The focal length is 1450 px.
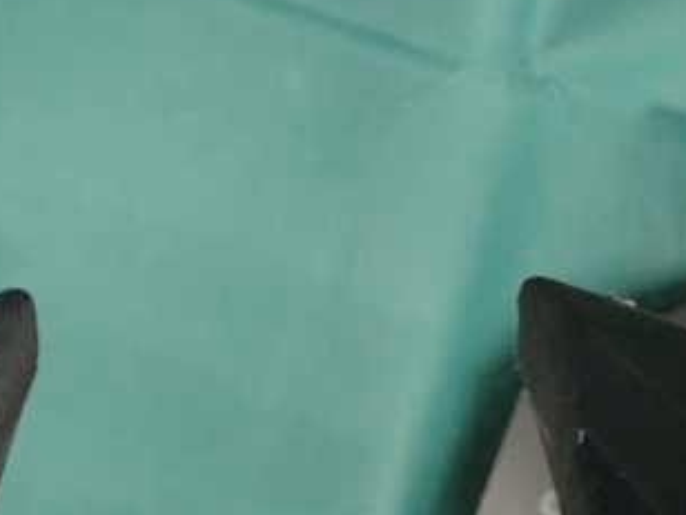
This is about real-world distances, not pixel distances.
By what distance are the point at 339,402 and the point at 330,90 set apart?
103mm

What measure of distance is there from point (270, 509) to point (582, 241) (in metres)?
0.14

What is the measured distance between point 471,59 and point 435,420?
0.12 m

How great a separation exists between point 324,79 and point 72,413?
138 millimetres

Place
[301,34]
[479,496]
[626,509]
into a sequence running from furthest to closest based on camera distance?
[479,496]
[301,34]
[626,509]

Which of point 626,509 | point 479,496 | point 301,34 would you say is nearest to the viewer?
point 626,509

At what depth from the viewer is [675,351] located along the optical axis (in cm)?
12.8

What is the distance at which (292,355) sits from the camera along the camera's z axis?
464 millimetres

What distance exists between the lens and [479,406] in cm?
47.3

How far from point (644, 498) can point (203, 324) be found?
0.34 m

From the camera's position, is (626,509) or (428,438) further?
(428,438)

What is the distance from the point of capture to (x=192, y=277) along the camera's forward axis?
454mm

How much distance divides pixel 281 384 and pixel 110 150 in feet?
0.31

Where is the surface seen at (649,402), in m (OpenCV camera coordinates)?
(0.025, 0.012, 0.122)

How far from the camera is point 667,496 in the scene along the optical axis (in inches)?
4.69

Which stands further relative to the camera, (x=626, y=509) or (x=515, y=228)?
(x=515, y=228)

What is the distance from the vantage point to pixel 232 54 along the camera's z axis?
43.0 cm

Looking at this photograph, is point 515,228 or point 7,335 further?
point 515,228

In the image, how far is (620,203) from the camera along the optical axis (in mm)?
451

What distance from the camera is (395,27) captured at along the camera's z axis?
43.0 cm

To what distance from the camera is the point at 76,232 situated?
44.7cm

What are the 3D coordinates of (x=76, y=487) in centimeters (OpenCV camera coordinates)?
(-8.9, 7.6, 47.8)

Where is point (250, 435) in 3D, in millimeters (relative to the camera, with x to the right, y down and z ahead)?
(-30, 58, 474)
